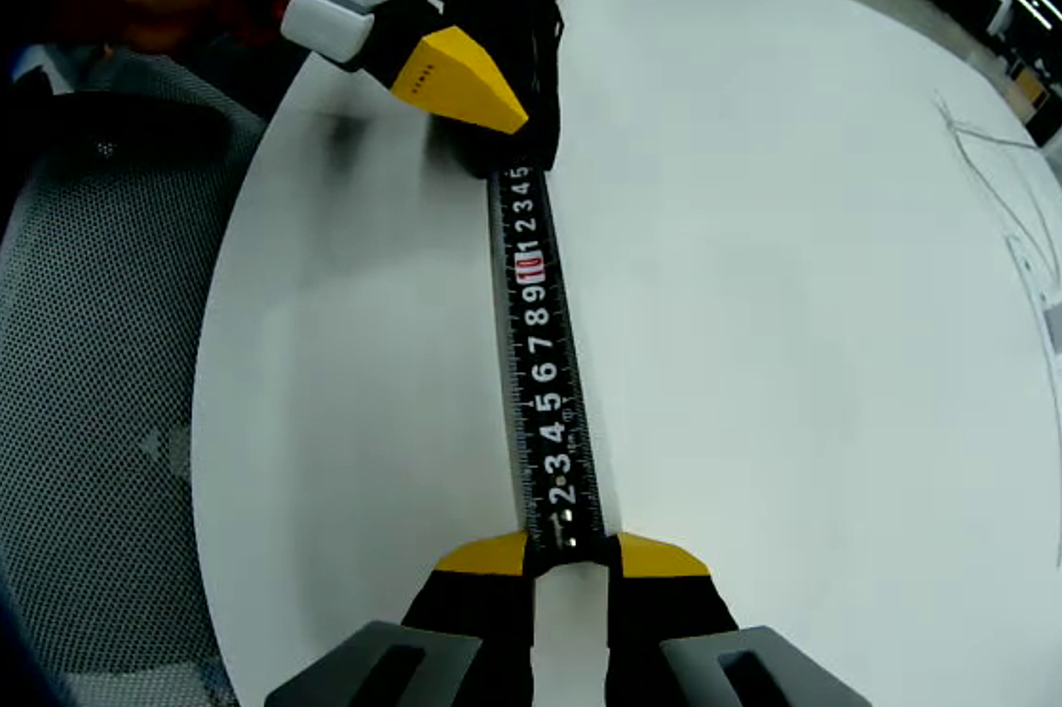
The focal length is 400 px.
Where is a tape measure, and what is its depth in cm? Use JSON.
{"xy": [549, 428], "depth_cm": 11.6}
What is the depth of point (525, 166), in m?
0.156
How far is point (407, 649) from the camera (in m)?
0.048
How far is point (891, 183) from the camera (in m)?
0.167
